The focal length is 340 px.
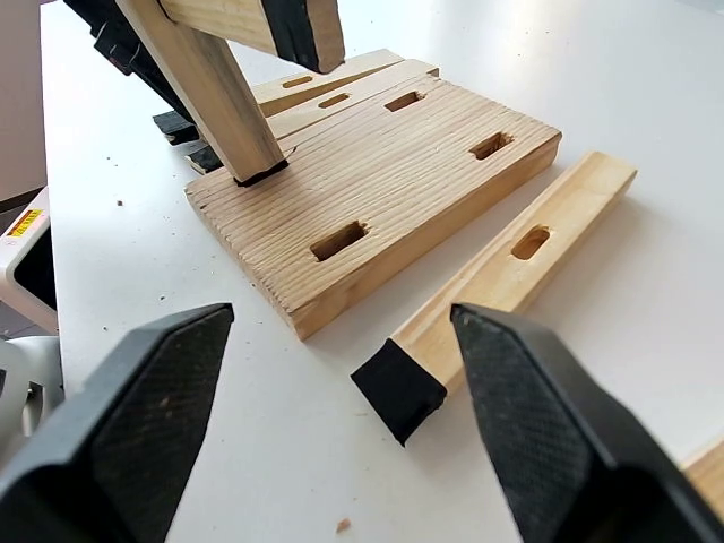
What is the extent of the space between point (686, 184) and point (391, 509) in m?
0.25

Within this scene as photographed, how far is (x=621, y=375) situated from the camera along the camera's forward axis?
149 mm

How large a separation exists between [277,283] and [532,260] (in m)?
0.12

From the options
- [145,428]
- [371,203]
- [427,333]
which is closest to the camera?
[145,428]

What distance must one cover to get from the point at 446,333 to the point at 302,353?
0.230ft

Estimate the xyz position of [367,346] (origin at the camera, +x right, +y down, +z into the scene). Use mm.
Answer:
(7, 27, 168)

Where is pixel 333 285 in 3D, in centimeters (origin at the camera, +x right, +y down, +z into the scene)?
(-1.0, -0.3, 16.5)

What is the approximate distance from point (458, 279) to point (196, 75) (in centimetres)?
16.6

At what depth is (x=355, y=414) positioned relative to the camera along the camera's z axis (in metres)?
0.15

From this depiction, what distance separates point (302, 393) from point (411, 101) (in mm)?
233

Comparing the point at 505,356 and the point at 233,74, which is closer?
the point at 505,356

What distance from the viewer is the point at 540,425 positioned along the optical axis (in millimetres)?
61

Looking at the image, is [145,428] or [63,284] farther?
[63,284]

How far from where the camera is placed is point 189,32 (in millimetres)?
163

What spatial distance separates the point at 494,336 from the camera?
0.08 metres

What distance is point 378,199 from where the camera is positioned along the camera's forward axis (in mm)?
197

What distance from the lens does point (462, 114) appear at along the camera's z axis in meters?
0.24

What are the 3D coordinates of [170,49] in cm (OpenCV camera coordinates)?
(-8.7, -11.5, 16.3)

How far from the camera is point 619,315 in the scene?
0.539 feet

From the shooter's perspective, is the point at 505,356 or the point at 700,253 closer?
the point at 505,356

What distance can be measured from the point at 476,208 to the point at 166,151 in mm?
255

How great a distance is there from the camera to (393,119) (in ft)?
0.79

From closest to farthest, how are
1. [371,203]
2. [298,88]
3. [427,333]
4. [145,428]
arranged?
1. [145,428]
2. [427,333]
3. [371,203]
4. [298,88]
